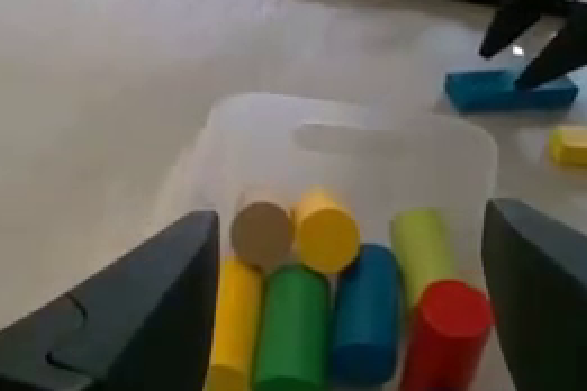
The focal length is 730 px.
the red cylinder at column 455, row 306 z-depth: 285 mm
the red cylinder at column 455, row 306 breadth: 27 mm
the yellow block at column 583, row 147 depth from viewpoint: 462 mm
the red cylinder at column 455, row 306 size along longest axis: 44 mm
the red cylinder at column 455, row 306 distance from the yellow block at column 583, row 147: 226 mm
